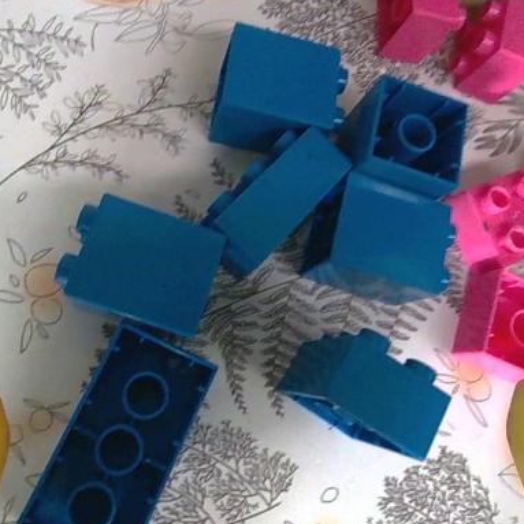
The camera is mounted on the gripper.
Prompt: Would swinging the camera right bring the blue brick at (97, 490) closer to the middle of the image?
A) yes
B) no
Response: B

Prompt: Someone who gets it right says the blue brick at (97, 490) is on which side of the gripper in the camera view, right or left?
A) right
B) left
Response: B

Prompt: If the photo is revealed on screen with an upward wipe, which of the blue brick at (97, 490) or the pink brick at (420, 11) shows up first?
A) the blue brick
B) the pink brick
Response: A

